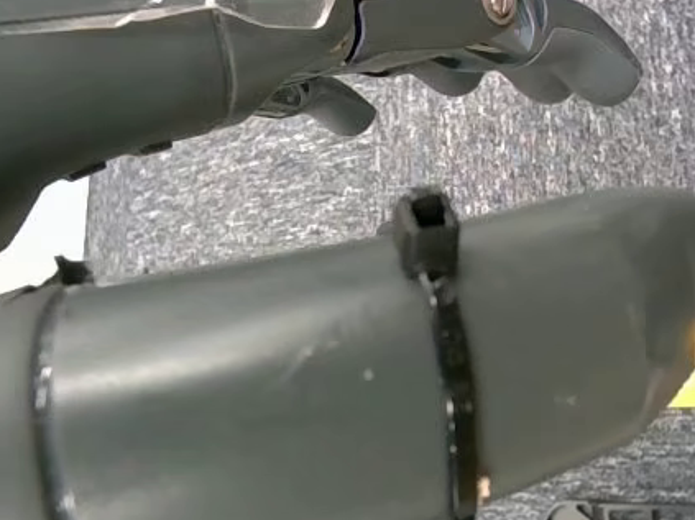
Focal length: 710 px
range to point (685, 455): 53 cm
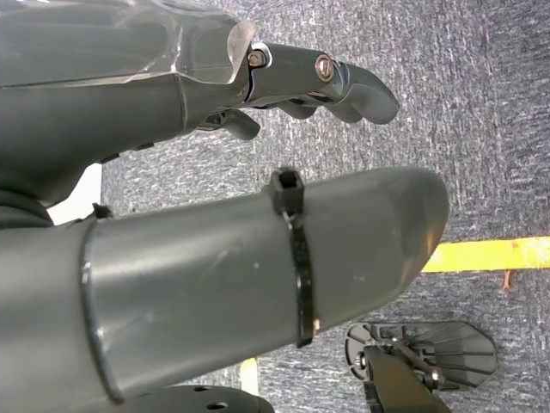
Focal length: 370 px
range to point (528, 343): 47 cm
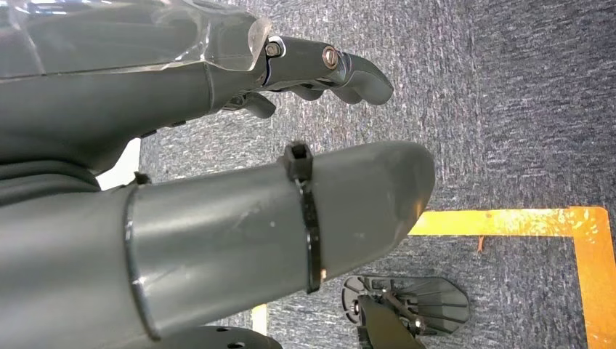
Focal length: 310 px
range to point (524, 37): 52 cm
